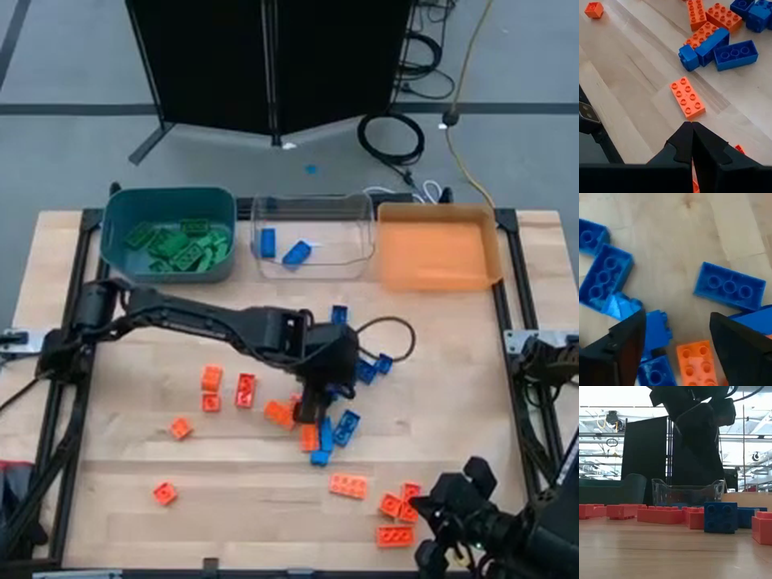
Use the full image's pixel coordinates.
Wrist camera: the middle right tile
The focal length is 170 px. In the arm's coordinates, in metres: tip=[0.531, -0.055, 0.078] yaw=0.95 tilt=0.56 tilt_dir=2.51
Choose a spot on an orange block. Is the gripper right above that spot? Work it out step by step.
Orange block: pixel (696, 359)
Spot straight below the gripper: (674, 323)
Error right in the picture ≈ 0.019 m
Error up in the picture ≈ -0.032 m
Picture right, in the arm's axes = (cos(yaw), sin(yaw)) = (cos(0.95), sin(0.95)) = (0.582, 0.813)
Picture up, in the arm's axes = (-sin(yaw), cos(yaw)) = (-0.813, 0.582)
Move = error right × picture right + error up × picture up = 0.019 × (0.582, 0.813) + (-0.032) × (-0.813, 0.582) = (0.037, -0.003) m
Goal = tip + move = (0.531, -0.055) + (0.037, -0.003) = (0.568, -0.058) m
Distance to move = √(0.037² + (-0.003)²) = 0.037 m
Lined up (within 0.02 m)? 0.037 ≥ 0.02, so no
